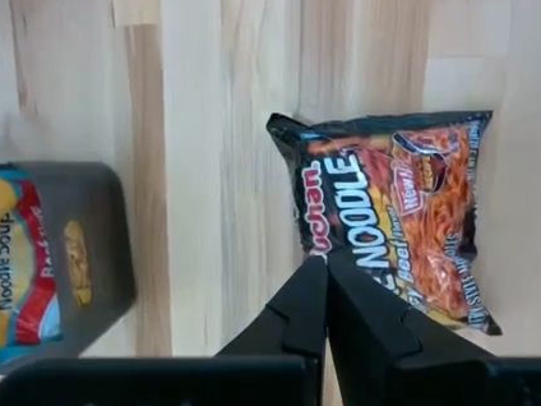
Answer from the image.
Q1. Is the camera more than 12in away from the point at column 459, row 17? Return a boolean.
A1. False

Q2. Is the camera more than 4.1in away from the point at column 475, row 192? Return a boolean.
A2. True

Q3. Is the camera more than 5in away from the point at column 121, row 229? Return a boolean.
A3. True

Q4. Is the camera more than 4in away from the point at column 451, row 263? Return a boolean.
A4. True

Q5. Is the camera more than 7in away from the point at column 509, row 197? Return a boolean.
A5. True

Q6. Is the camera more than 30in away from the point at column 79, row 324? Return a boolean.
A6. False

